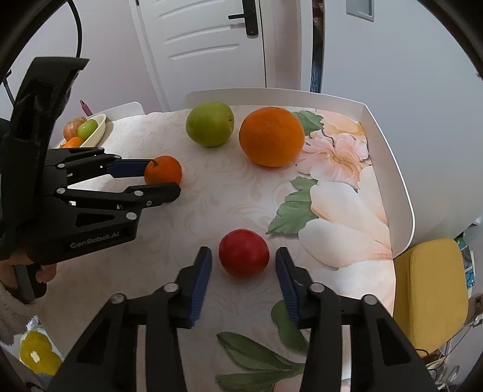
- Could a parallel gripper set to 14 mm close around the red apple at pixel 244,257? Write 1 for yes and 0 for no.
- 0
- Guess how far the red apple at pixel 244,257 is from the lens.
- 10.5 cm.
